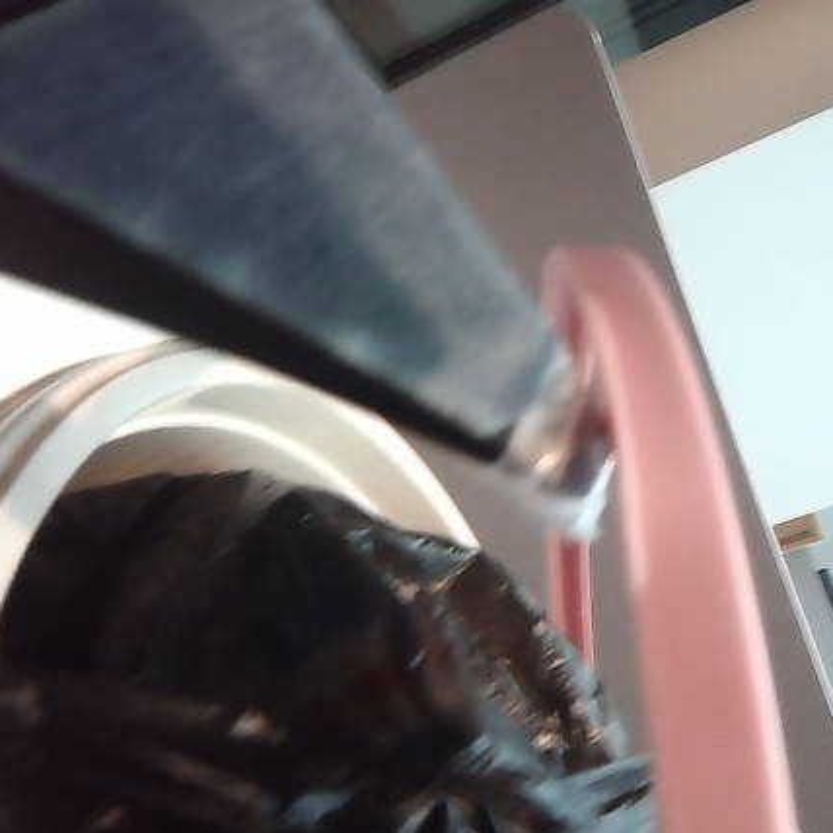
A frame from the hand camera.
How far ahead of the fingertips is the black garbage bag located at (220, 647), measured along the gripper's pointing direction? 1.8 inches
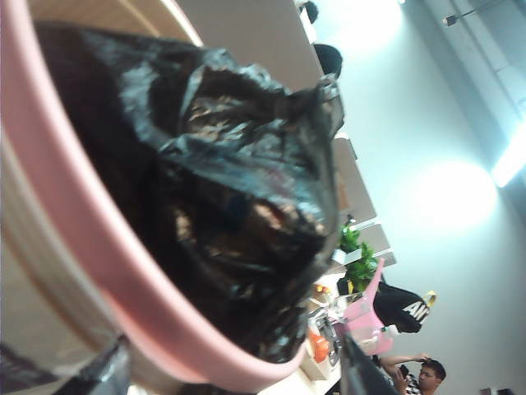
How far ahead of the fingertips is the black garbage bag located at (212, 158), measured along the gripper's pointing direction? 2.9 inches
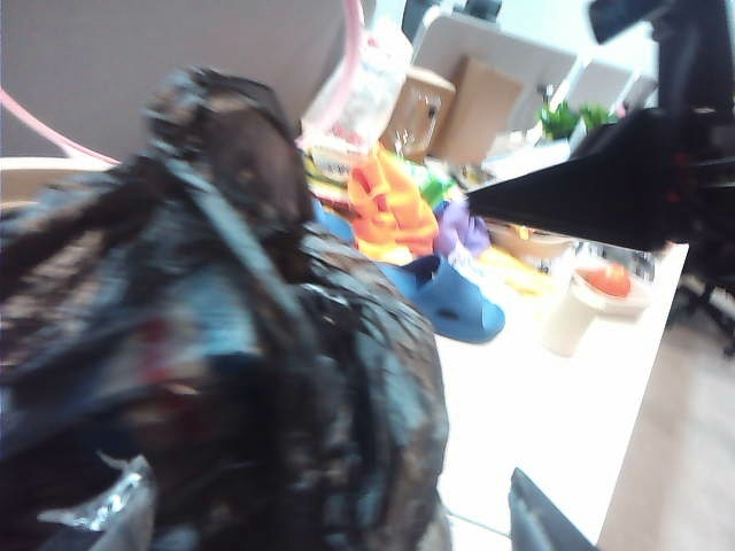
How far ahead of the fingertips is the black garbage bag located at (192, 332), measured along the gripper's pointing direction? 1.8 inches
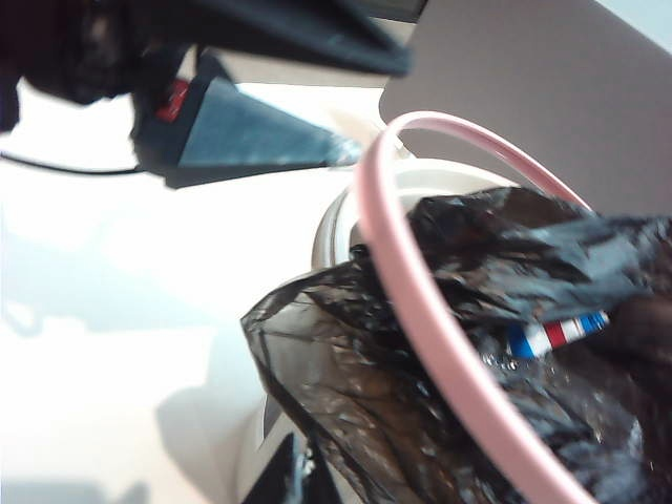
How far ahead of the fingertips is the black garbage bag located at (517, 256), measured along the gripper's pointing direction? 3.3 inches
